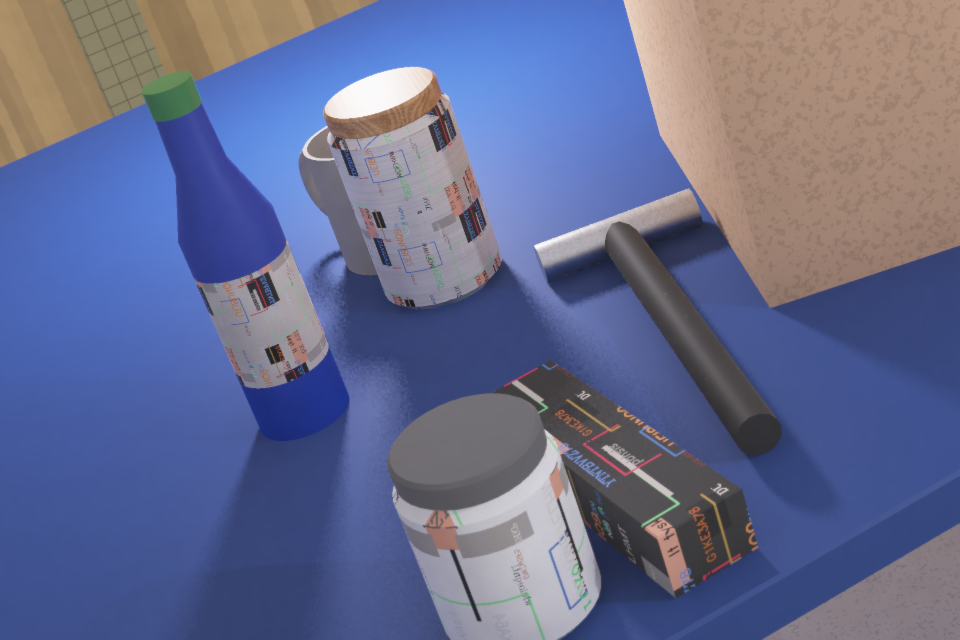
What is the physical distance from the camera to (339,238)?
1.181 metres

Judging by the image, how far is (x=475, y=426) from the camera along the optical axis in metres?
0.756

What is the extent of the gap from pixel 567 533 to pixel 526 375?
176mm

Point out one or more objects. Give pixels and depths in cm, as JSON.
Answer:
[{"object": "box", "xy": [639, 484], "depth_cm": 79.4}, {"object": "jar", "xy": [412, 188], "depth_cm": 105.5}]

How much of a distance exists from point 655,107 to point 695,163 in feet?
0.430

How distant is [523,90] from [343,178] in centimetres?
37.0

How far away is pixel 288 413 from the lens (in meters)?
0.998

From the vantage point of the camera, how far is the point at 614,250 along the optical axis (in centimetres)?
105.2

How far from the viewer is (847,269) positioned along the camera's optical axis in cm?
96.7

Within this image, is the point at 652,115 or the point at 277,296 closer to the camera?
the point at 277,296

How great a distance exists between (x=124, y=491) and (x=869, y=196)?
0.487 metres

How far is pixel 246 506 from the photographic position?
0.958 metres

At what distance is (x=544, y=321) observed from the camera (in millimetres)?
1042

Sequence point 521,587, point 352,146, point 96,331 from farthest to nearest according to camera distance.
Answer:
point 96,331, point 352,146, point 521,587

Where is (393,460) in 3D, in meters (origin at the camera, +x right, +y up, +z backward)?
(-0.040, -0.065, -0.752)

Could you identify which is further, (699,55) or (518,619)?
(699,55)

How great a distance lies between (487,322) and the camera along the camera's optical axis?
3.491 ft

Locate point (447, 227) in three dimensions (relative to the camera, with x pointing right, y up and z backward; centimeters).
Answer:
(-2.1, 6.1, -107.3)
